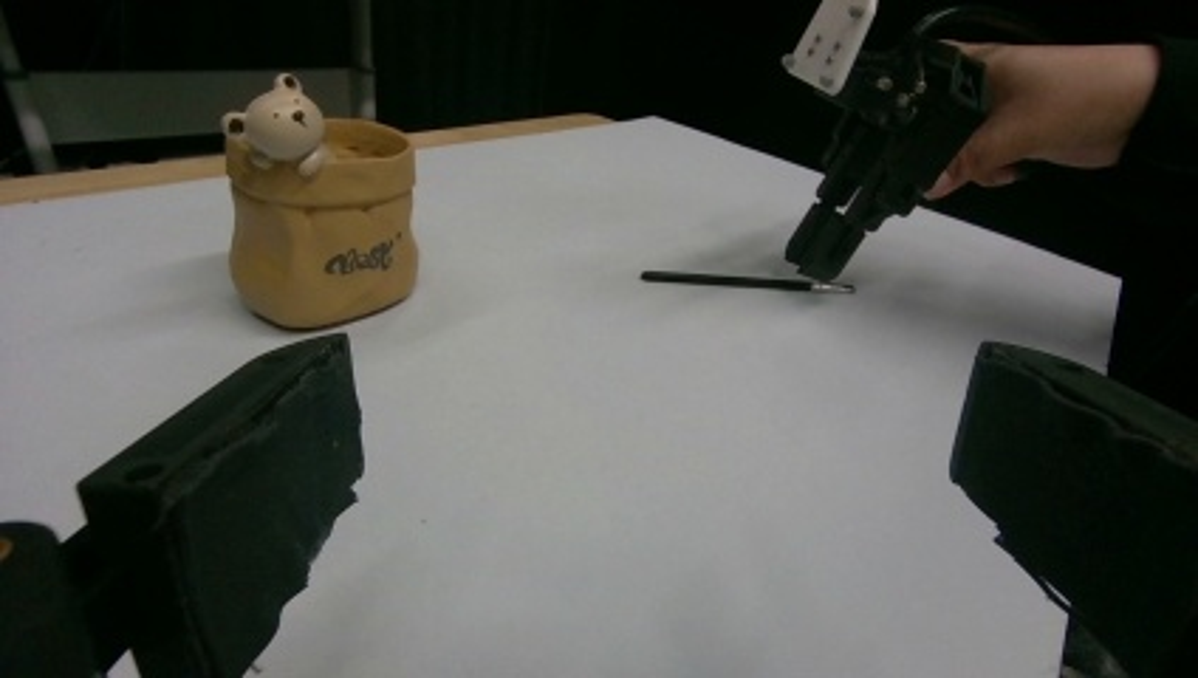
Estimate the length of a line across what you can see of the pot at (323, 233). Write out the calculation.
Real span: about 7.3 cm
Edges: (232, 205), (409, 195)
Span in pixels = sqrt((409 - 232)^2 + (205 - 195)^2) = 177 px
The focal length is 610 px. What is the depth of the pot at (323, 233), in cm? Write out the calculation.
Depth = focal length * real span / span in pixels = 610 * 7.3 / 177 = 25.2 cm
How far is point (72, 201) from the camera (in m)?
0.344
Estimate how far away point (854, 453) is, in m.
0.264
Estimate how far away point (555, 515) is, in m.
0.208
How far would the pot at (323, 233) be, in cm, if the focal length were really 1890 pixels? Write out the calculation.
Depth = focal length * real span / span in pixels = 1890 * 7.3 / 177 = 77.9 cm
